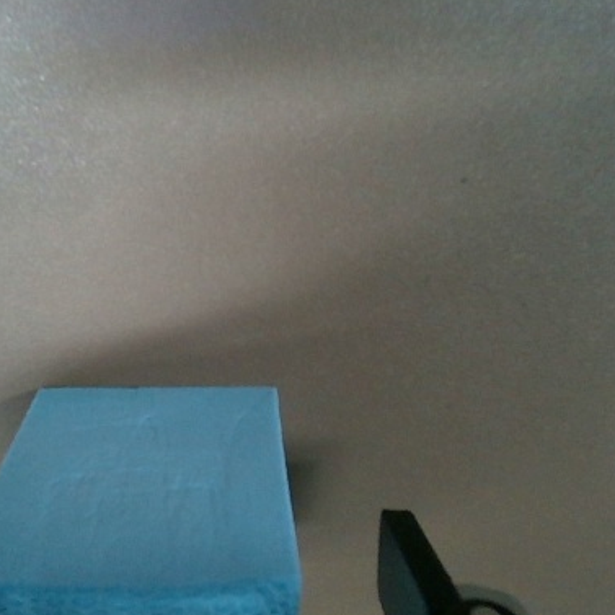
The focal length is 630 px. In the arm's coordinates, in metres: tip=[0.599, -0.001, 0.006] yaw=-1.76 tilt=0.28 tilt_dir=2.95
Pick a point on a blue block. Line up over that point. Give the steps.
Blue block: at (139, 537)
Going straight down, the gripper lands at: (195, 528)
Offset right in the picture ≈ -0.005 m
Offset up in the picture ≈ 0.041 m
Picture right, in the arm's axes = (cos(yaw), sin(yaw)) = (cos(-1.76), sin(-1.76)) = (-0.188, -0.982)
Picture up, in the arm's axes = (-sin(yaw), cos(yaw)) = (0.982, -0.188)
Move = offset right * picture right + offset up * picture up = -0.005 * (-0.188, -0.982) + 0.041 * (0.982, -0.188) = (0.041, -0.003) m
New position = tip + move = (0.599, -0.001) + (0.041, -0.003) = (0.640, -0.004) m
Distance to move = sqrt(0.041^2 + (-0.003)^2) = 0.041 m
Lined up before moving (within 0.02 m)? 0.041 >= 0.02, so no
